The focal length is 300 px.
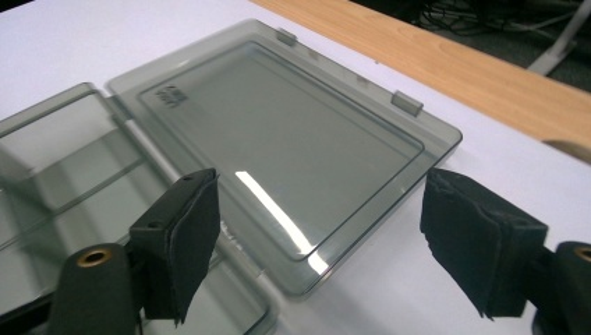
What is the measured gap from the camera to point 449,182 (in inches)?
3.34

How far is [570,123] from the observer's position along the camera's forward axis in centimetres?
22.4

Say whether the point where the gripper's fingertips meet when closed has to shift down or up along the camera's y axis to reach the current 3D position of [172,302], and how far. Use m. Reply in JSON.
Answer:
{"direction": "down", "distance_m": 0.023}

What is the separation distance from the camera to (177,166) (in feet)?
0.67

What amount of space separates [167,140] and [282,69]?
112mm

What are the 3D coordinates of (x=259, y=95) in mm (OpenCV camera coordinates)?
(-28, -57, 242)

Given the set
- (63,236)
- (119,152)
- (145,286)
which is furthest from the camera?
(119,152)

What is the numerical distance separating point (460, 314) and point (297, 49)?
0.773 ft

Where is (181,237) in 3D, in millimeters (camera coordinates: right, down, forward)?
(-26, 16, 68)

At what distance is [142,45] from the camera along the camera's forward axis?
0.991 feet

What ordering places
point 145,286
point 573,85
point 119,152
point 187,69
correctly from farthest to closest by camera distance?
point 573,85, point 187,69, point 119,152, point 145,286

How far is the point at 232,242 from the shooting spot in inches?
6.63

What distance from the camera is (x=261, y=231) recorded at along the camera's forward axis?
0.17 metres

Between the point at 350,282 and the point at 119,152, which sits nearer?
the point at 350,282

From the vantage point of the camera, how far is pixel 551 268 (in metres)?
0.06

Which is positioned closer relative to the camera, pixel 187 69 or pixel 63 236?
pixel 63 236

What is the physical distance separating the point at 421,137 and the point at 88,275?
19.8 centimetres

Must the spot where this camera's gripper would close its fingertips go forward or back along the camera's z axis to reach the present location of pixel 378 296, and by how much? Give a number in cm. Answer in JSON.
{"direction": "forward", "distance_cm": 3.6}

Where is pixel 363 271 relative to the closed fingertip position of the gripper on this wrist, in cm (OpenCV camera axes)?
(2.6, 4.7, 4.3)

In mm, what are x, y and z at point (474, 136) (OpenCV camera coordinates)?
(120, -21, 201)

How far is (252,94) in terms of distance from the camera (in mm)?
243

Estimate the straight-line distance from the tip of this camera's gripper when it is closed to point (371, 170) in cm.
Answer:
8.9

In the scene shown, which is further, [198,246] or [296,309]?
[296,309]

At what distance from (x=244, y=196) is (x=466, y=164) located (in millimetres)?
140

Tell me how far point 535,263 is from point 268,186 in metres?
0.14

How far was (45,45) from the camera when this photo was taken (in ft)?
1.03

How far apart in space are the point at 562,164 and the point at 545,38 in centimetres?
156.5
